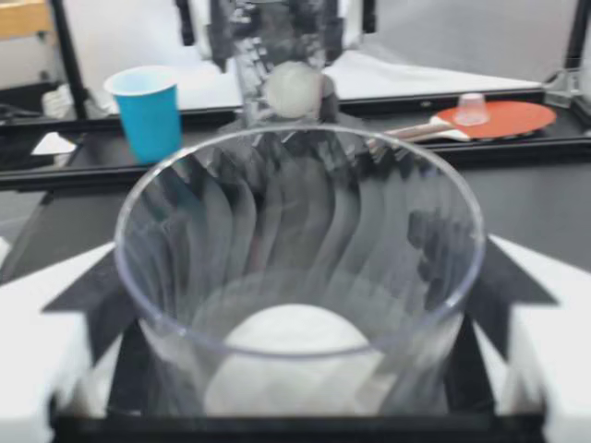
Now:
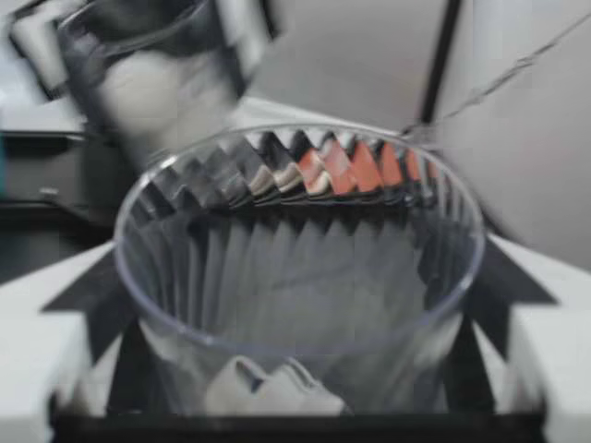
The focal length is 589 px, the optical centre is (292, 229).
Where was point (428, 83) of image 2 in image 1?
[573, 25]
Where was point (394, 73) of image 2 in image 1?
[537, 19]
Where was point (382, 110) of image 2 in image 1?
[526, 59]
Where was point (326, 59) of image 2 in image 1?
[465, 15]
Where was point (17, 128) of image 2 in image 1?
[191, 106]
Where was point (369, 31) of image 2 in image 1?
out of view
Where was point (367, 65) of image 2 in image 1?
[508, 16]
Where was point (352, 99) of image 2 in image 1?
[494, 51]
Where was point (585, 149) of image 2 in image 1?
out of view
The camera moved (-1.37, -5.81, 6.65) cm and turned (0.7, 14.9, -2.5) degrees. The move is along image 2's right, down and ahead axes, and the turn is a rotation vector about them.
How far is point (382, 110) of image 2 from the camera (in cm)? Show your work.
Match in image 1: (526, 59)
Lens distortion: small
With the camera's turn undone = (526, 59) rotated by (-0.7, -14.9, 2.5) degrees = (368, 84)
Parallax in y = 84 - 110 = -26 px
Pixels from centre = 84 - 229 = -145 px
Depth = (focal length * move down - pixels from centre * move ahead) / parallax = (589 * (-5.81) - (-145) * 6.65) / (-26) = (-3422.09 - (-964.25)) / (-26) = -2457.84 / (-26) = 94.5 cm
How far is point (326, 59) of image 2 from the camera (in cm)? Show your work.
Match in image 1: (465, 15)
Lens distortion: small
With the camera's turn undone = (465, 15) rotated by (-0.7, -14.9, 2.5) degrees = (315, 36)
Parallax in y = 36 - 59 = -23 px
Pixels from centre = 36 - 229 = -193 px
Depth = (focal length * move down - pixels from centre * move ahead) / parallax = (589 * (-5.81) - (-193) * 6.65) / (-23) = (-3422.09 - (-1283.45)) / (-23) = -2138.64 / (-23) = 93.0 cm
